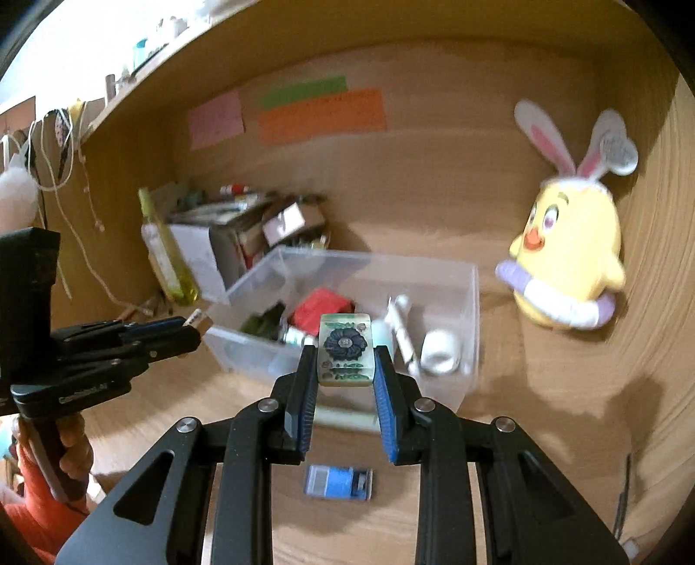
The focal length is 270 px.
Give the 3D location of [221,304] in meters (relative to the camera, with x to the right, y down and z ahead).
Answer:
(-0.132, 0.016, 0.272)

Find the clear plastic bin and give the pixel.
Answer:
(469,304)

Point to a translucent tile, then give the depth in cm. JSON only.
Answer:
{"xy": [344, 350], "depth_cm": 12.1}

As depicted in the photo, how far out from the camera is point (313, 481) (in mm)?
171

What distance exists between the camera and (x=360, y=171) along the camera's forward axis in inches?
14.62

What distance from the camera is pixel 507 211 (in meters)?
0.32

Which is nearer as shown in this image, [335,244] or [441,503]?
[441,503]

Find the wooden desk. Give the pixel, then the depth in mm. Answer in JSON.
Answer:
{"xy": [543, 435], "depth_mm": 163}

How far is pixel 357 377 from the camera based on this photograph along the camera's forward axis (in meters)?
0.11

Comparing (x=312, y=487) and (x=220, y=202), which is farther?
(x=220, y=202)

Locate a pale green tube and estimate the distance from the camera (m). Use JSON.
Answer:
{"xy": [348, 420], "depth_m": 0.209}

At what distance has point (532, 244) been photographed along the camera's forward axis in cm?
24.0

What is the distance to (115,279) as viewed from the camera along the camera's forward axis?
1.258 feet

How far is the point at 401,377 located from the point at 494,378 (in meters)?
0.19

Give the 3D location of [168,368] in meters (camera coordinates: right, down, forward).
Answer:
(-0.240, 0.109, 0.301)

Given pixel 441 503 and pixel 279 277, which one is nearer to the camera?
pixel 441 503

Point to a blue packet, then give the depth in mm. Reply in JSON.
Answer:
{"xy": [339, 483], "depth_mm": 168}

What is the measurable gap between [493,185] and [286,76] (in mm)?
346

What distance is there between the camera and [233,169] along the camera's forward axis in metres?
0.44

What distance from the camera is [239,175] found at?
17.32 inches

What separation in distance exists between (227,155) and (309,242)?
0.24 meters

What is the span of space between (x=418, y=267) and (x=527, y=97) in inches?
11.12
